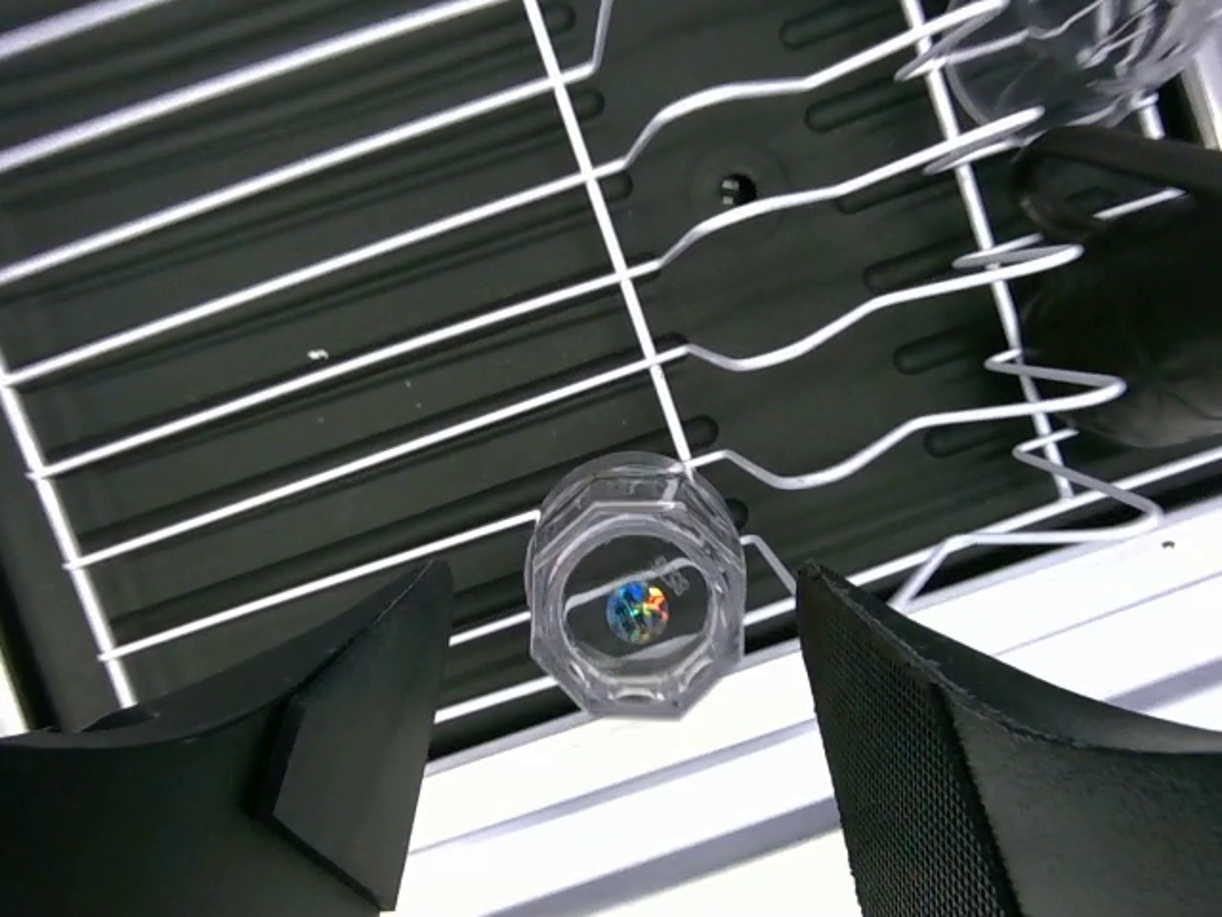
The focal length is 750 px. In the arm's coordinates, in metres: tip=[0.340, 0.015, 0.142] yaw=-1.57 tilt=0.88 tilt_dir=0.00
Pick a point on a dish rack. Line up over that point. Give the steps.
Dish rack: pixel (287, 287)
Spot straight below the gripper: (619, 553)
Error right in the image ≈ -0.105 m
Error up in the image ≈ 0.075 m
Image right, in the arm's axes = (cos(yaw), sin(yaw)) = (cos(-1.57), sin(-1.57)) = (0.001, -1.000)
Image up, in the arm's axes = (-sin(yaw), cos(yaw)) = (1.000, 0.001)
Move = error right * image right + error up * image up = -0.105 * (0.001, -1.000) + 0.075 * (1.000, 0.001) = (0.075, 0.105) m
Target = tip + move = (0.340, 0.015) + (0.075, 0.105) = (0.415, 0.120) m
Length of the move = sqrt(0.075^2 + 0.105^2) = 0.129 m
Lined up before the move (within 0.02 m)? 0.129 >= 0.02, so no
